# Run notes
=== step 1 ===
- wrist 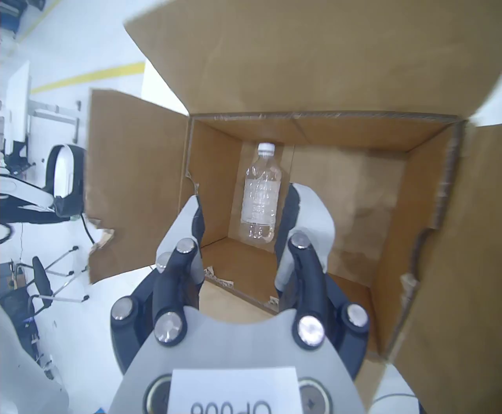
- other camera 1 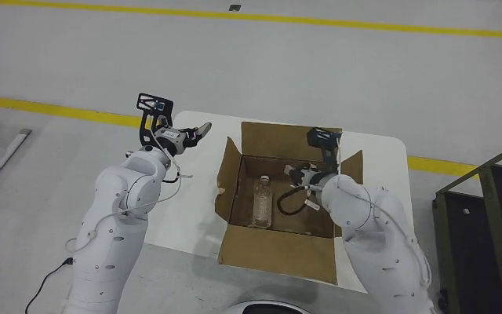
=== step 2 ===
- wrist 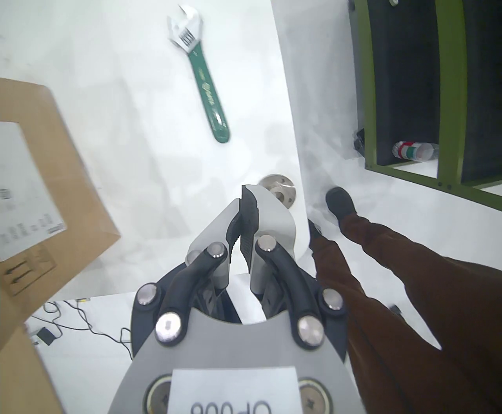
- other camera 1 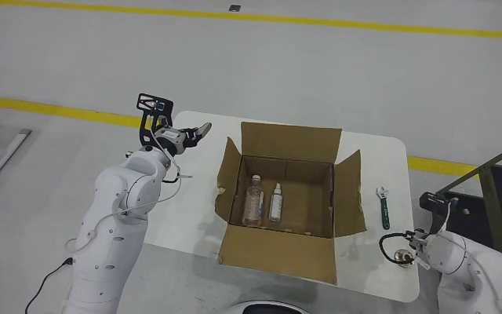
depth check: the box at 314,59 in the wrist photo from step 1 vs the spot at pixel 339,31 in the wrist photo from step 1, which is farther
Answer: The box at 314,59 in the wrist photo from step 1, it's more distant.
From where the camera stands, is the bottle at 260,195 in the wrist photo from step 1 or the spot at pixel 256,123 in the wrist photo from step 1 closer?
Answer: The spot at pixel 256,123 in the wrist photo from step 1 is nearer.
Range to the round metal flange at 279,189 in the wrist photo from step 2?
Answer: It's 240 millimetres away.
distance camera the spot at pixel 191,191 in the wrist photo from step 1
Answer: Maybe 299 millimetres.
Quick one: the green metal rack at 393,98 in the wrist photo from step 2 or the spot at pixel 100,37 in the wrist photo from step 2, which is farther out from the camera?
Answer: That would be the green metal rack at 393,98 in the wrist photo from step 2.
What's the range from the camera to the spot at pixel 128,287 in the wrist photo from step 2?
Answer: Roughly 334 millimetres from the viewpoint.
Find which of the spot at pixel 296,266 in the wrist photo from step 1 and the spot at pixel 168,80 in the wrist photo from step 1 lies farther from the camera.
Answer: Looks like the spot at pixel 168,80 in the wrist photo from step 1.
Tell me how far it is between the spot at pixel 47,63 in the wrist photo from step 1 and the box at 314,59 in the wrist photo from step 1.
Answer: Just about 4342 millimetres.
